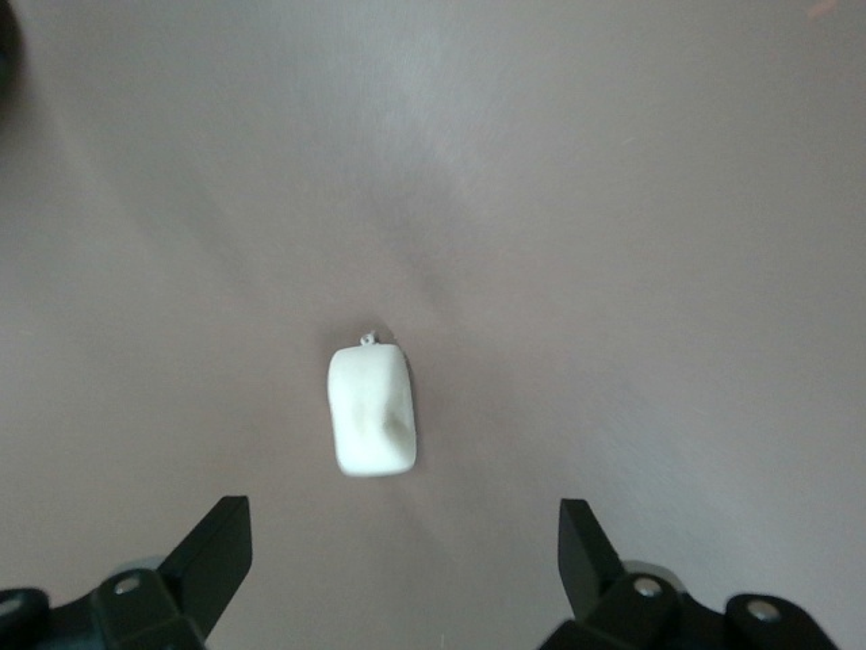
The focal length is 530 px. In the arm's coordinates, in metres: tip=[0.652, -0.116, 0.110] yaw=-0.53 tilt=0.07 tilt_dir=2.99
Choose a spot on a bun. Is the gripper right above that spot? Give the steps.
Bun: pixel (372, 410)
Where the gripper would land: (432, 422)
Gap right in the picture ≈ -0.024 m
Gap up in the picture ≈ 0.016 m
Picture right, in the arm's axes = (cos(yaw), sin(yaw)) = (cos(-0.53), sin(-0.53)) = (0.863, -0.506)
Picture up, in the arm's axes = (-sin(yaw), cos(yaw)) = (0.506, 0.863)
Move = gap right × picture right + gap up × picture up = -0.024 × (0.863, -0.506) + 0.016 × (0.506, 0.863) = (-0.013, 0.026) m
Target = tip + move = (0.652, -0.116) + (-0.013, 0.026) = (0.639, -0.090) m
Length of the move = √((-0.013)² + 0.026²) = 0.029 m
Lined up (within 0.02 m)? 0.029 ≥ 0.02, so no
